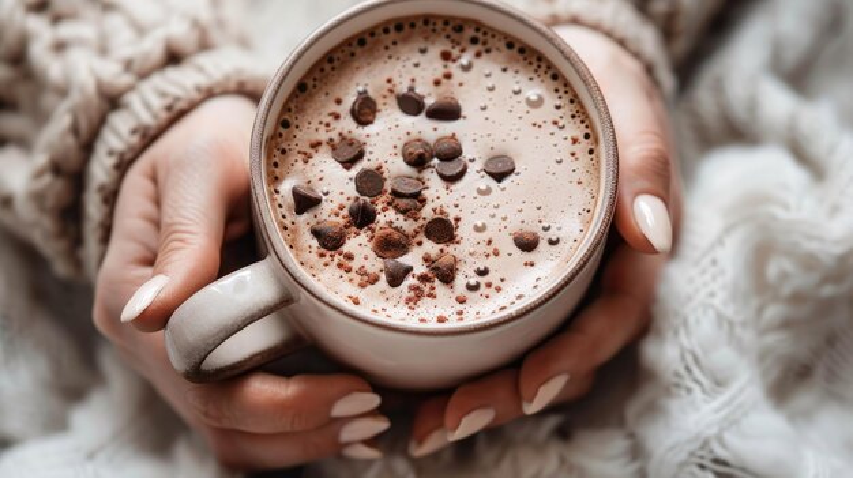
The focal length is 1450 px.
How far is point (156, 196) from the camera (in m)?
0.430
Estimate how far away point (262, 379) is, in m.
0.403
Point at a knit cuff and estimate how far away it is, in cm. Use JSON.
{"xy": [149, 124], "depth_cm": 43.4}
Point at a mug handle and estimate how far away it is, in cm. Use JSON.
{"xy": [233, 324], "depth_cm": 36.0}
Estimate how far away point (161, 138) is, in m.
0.436
